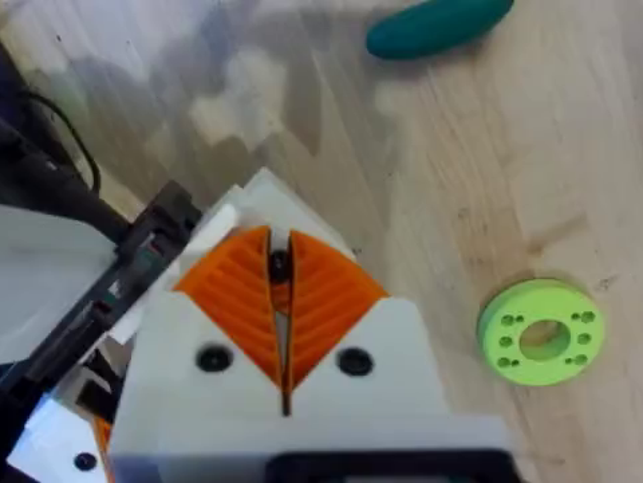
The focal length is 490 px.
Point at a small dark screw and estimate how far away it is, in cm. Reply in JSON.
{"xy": [355, 364], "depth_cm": 13.8}
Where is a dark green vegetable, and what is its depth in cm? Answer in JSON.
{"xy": [440, 24], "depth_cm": 29.2}
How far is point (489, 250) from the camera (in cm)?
37.1
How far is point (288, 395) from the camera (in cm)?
12.8
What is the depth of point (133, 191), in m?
0.370
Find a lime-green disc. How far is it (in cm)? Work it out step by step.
Pixel: (540, 328)
Edge pixels: (478, 332), (603, 332)
Size in pixels = 603 − 478 = 125 px
True size ≈ 9.1 cm
Distance = focal length × true size / size in pixels = 490 × 9.1 / 125 = 35.7 cm
